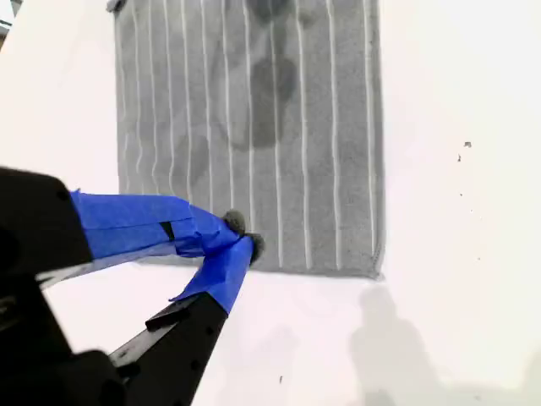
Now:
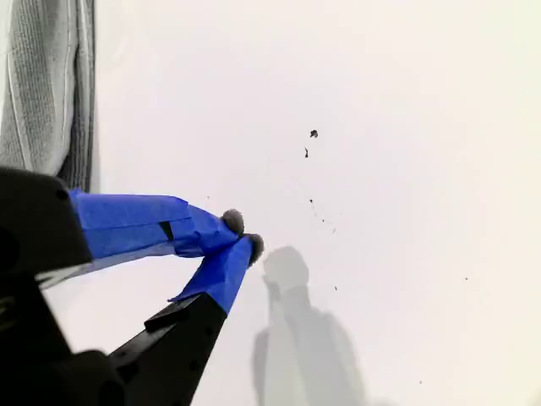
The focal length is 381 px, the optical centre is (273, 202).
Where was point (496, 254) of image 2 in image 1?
out of view
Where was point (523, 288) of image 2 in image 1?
out of view
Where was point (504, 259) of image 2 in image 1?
out of view
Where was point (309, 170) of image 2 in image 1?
[458, 171]
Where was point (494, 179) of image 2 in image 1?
out of view
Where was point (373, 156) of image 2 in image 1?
[519, 169]
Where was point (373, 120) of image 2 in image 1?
[522, 140]
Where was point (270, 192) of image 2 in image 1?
[418, 184]
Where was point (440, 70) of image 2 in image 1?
out of view
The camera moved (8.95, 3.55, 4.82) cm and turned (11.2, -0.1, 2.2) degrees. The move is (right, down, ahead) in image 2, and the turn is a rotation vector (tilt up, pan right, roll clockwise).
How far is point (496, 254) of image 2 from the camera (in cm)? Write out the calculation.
In image 1: out of view, so can't triangulate
Depth by eye ~ 12.2 cm
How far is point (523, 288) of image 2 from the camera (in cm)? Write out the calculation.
In image 1: out of view, so can't triangulate
Depth by eye ~ 11.5 cm
